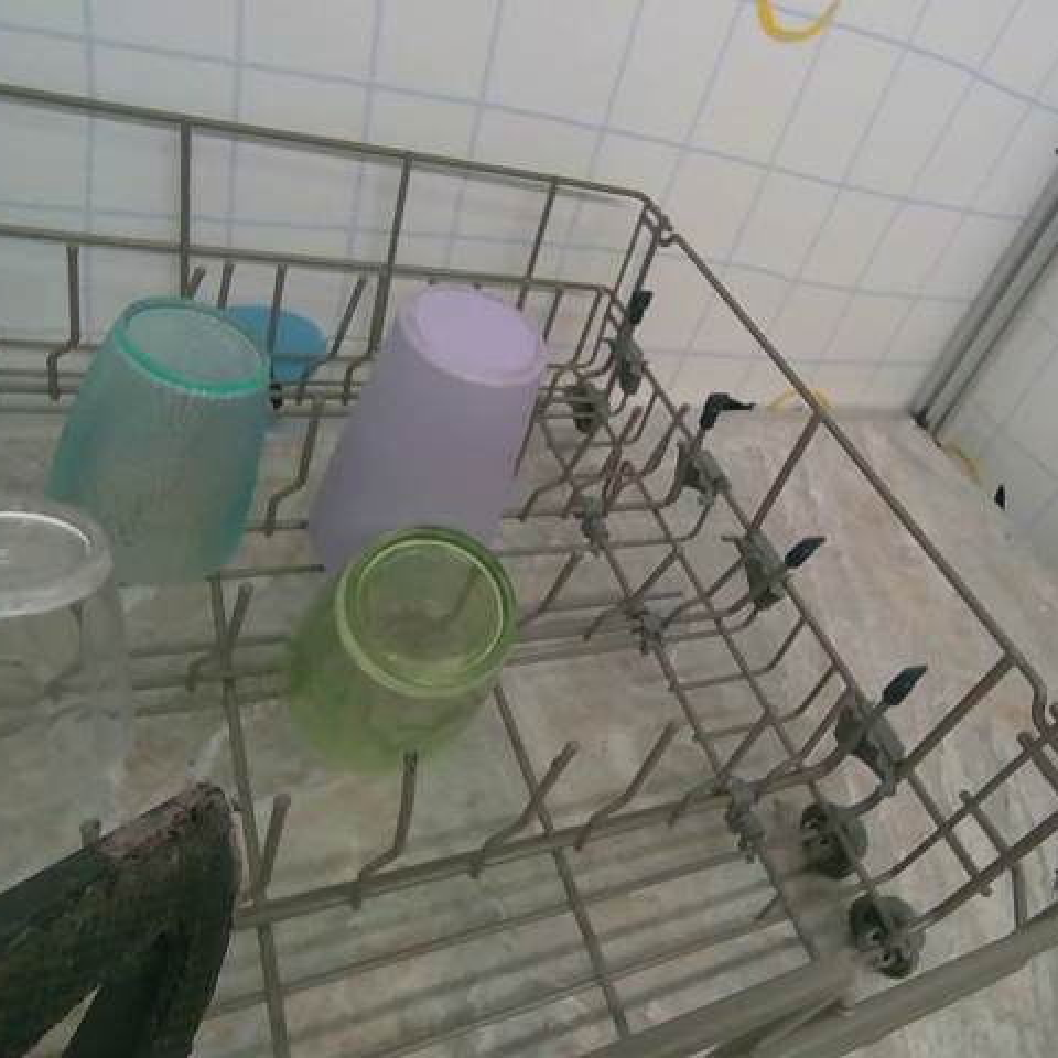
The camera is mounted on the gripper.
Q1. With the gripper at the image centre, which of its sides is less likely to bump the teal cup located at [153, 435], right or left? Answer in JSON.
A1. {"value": "right"}

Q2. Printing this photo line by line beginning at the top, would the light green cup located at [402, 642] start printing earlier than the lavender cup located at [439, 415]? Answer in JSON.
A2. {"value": "no"}

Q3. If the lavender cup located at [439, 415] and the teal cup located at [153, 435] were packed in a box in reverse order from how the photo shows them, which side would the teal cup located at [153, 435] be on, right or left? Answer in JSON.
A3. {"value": "right"}

